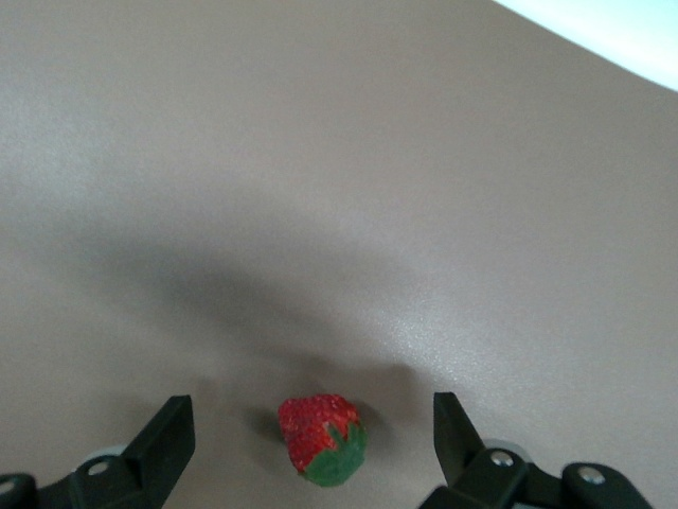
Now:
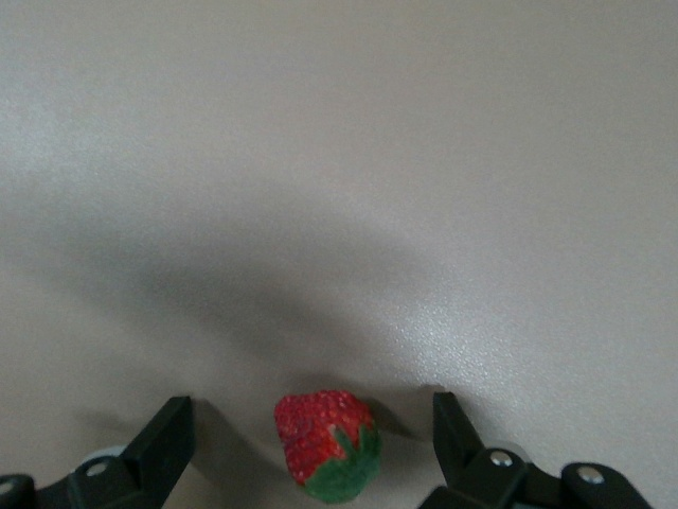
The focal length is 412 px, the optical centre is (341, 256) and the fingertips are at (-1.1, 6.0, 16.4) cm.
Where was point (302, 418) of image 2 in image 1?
[301, 417]
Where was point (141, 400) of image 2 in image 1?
[155, 384]
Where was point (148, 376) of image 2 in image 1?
[161, 364]
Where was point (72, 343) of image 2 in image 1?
[92, 333]
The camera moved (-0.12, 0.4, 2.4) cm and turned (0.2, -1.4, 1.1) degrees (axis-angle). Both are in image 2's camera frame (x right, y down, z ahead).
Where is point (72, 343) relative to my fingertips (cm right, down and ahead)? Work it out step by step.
In image 1: (92, 333)
Lens distortion: small
Corrected for the turn = (92, 333) rotated by (-0.2, 1.4, -1.1) degrees = (107, 338)
Shift in x = 107 − 72 = 35 px
Pixels from centre = 107 − 341 = -234 px
Depth = (focal length × move right − pixels from centre × move ahead) ÷ shift = (412 × (-0.12) − (-234) × 2.4) ÷ 35 = (-49.44 − (-561.6)) ÷ 35 = 512.16 ÷ 35 = 14.6 cm
Right of the camera = (x − centre x) × depth ÷ focal length = (72 − 341) × 14.6 ÷ 412 = -9.5 cm
Down from the camera = (y − centre y) × depth ÷ focal length = (343 − 256) × 14.6 ÷ 412 = 3.1 cm
Offset = (right, down, depth) − fingertips = (-9.5, 3.1, 14.6) − (-1.1, 6.0, 16.4) = (-8.4, -2.9, -1.8) cm
Between the fingers? no
